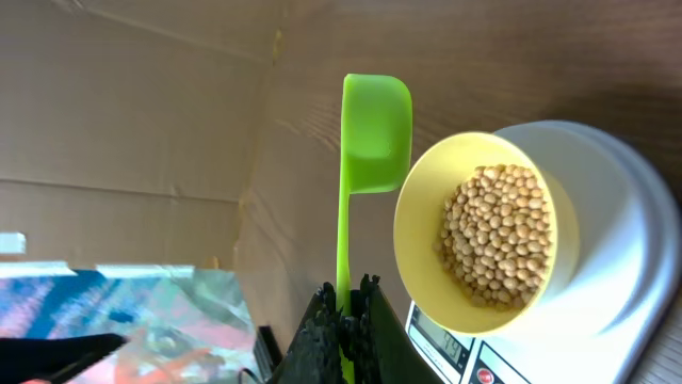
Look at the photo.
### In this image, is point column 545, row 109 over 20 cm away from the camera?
Yep.

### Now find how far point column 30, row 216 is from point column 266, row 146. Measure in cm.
54.8

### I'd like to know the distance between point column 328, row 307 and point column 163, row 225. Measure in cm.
93.3

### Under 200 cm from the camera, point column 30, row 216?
Yep.

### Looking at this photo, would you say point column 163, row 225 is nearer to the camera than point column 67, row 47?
Nope.

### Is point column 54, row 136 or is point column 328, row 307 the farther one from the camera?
point column 54, row 136

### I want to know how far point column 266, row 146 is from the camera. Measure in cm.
84.2

